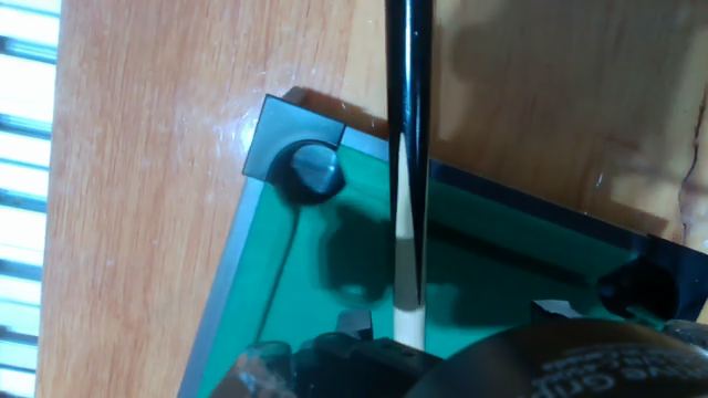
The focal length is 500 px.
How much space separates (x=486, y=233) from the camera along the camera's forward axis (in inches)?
9.48

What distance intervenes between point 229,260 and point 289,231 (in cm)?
3.2

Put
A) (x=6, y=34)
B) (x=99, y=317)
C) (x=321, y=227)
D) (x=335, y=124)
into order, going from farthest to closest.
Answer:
(x=99, y=317) → (x=6, y=34) → (x=321, y=227) → (x=335, y=124)

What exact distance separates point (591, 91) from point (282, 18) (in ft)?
0.61

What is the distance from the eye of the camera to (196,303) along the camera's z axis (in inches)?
12.65

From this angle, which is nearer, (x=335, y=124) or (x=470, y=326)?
(x=335, y=124)

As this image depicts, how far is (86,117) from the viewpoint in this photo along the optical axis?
297 mm

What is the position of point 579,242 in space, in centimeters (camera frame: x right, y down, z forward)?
(10.5, 2.0, 24.3)

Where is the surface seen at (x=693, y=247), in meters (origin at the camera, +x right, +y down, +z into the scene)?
(0.210, 0.028, 0.318)

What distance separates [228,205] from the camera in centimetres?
30.9

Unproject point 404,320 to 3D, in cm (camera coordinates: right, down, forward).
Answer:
(2.1, 5.6, 24.0)

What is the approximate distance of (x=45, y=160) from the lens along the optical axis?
0.30m

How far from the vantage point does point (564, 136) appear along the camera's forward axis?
30.4 centimetres

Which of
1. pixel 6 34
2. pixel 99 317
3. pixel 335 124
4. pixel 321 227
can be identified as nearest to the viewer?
pixel 335 124

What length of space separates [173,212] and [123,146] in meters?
0.05

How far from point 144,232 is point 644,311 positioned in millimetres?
288

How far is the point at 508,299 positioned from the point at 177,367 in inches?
8.49

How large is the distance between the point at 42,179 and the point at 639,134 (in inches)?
14.27

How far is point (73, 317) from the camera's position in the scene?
1.052 ft

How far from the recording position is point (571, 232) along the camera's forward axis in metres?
0.24

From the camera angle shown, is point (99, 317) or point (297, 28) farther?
point (99, 317)

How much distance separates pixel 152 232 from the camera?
0.31 m

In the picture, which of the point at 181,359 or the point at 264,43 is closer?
the point at 264,43
